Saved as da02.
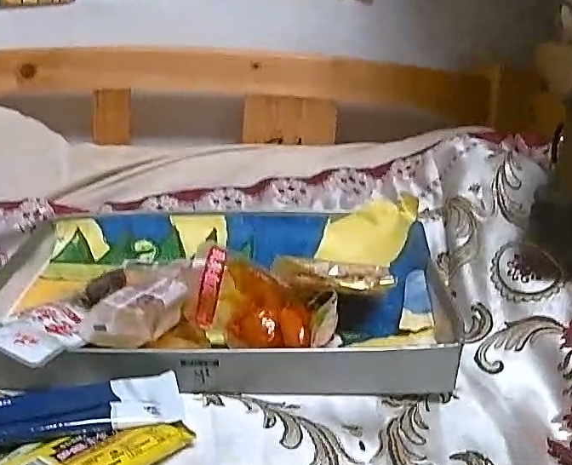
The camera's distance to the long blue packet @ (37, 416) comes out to 32cm.
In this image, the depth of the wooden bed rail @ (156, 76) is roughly 75cm.
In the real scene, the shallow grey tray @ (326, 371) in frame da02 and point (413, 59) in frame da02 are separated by 58cm, point to point.
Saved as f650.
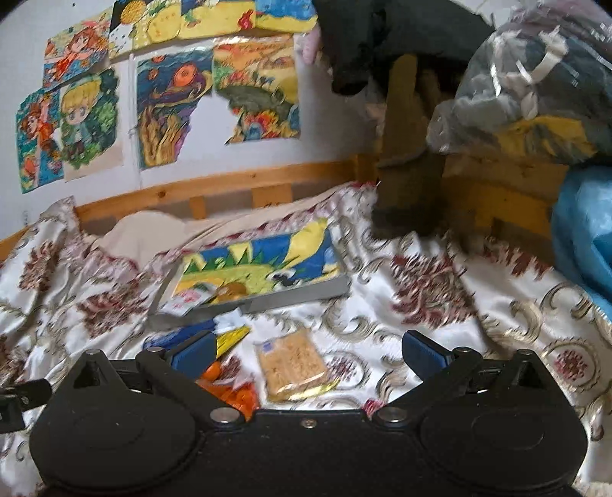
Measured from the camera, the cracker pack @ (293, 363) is 33cm away.
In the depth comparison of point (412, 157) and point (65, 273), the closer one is point (412, 157).
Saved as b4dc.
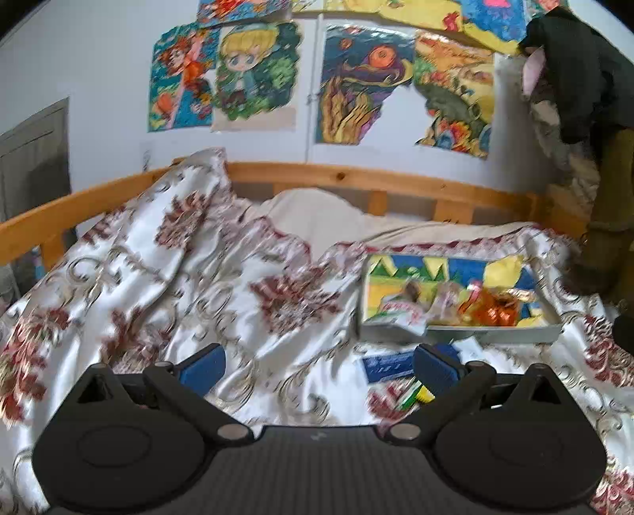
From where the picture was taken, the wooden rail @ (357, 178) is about 73cm away.
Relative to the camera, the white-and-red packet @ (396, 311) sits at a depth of 41cm.
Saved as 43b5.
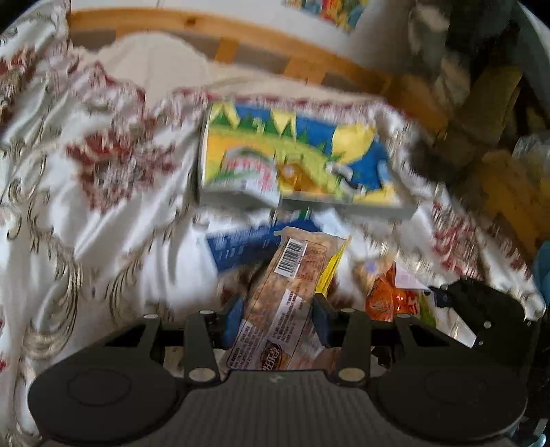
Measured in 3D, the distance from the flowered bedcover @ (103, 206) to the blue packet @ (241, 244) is 16cm.
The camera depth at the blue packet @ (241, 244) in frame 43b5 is 25cm.
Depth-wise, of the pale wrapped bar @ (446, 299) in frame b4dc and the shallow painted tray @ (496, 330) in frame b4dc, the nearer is the shallow painted tray.
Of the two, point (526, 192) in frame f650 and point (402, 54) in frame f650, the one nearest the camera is point (526, 192) in frame f650.
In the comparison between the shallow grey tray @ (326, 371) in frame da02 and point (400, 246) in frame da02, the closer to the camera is the shallow grey tray @ (326, 371) in frame da02.
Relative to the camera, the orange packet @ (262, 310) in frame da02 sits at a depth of 43cm.
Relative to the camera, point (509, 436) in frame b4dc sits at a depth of 5cm.
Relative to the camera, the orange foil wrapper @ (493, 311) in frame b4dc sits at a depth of 42cm.
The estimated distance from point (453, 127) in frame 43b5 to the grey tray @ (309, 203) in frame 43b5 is 37cm.
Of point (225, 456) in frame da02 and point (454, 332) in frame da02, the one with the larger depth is point (454, 332) in frame da02.
